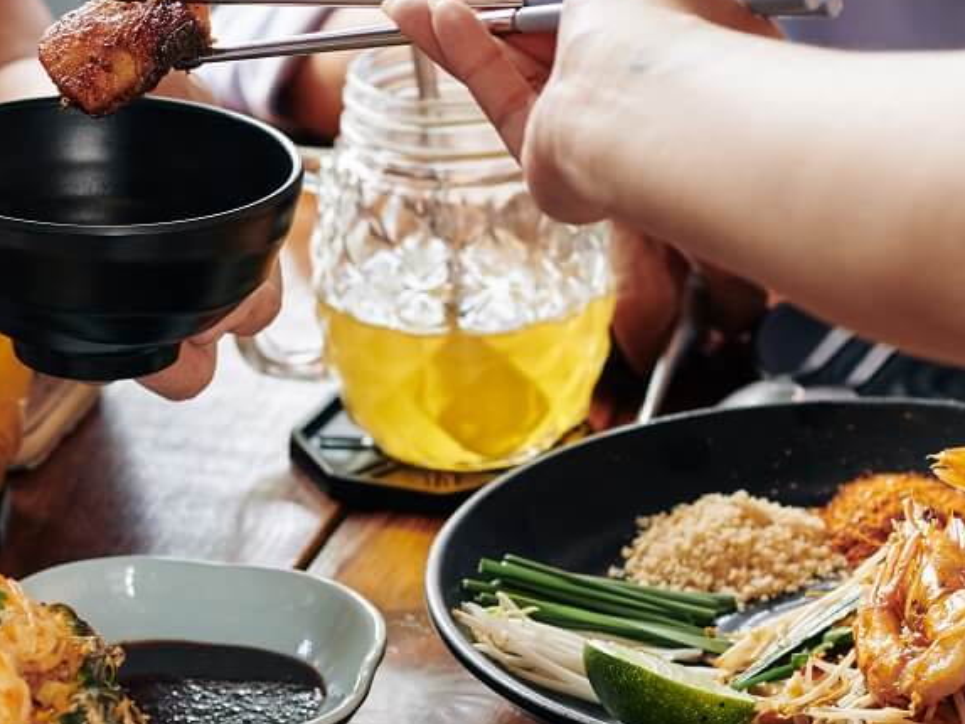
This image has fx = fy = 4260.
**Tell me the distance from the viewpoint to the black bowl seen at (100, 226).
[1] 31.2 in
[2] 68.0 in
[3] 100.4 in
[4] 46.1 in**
[4]

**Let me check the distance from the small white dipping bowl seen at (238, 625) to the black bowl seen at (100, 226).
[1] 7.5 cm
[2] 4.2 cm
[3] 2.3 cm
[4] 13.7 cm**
[4]

